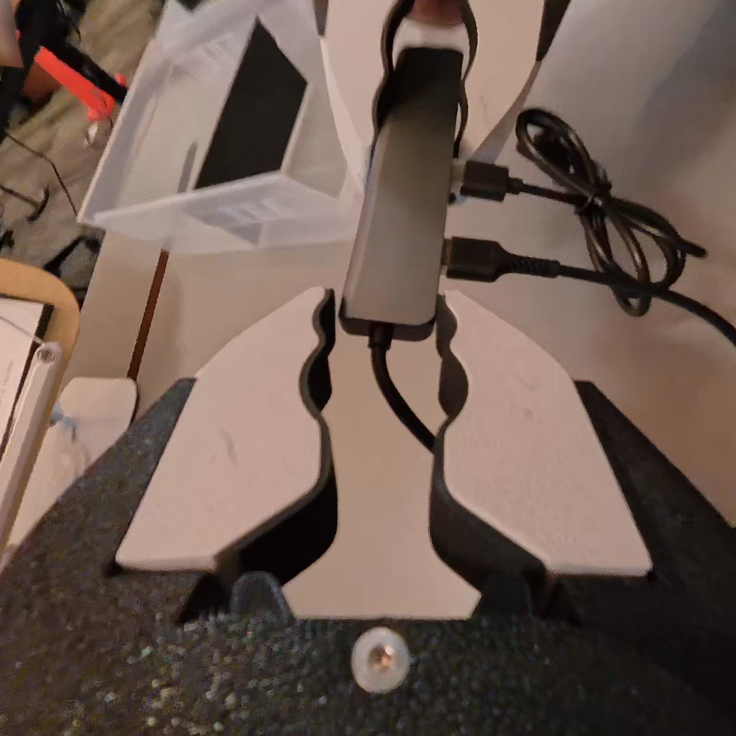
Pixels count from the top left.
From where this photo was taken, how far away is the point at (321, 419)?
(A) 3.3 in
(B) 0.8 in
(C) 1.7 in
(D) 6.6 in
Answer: (A) 3.3 in
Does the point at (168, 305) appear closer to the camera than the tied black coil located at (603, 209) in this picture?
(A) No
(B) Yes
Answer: (A) No
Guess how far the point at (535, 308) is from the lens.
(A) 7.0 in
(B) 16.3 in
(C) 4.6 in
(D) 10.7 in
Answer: (D) 10.7 in
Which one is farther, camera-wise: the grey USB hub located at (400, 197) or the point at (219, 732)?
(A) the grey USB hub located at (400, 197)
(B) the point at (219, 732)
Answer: (A) the grey USB hub located at (400, 197)
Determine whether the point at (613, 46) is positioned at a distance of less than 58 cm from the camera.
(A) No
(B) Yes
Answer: (B) Yes
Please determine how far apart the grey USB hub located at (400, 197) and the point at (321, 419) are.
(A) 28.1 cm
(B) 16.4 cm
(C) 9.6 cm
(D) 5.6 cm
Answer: (C) 9.6 cm
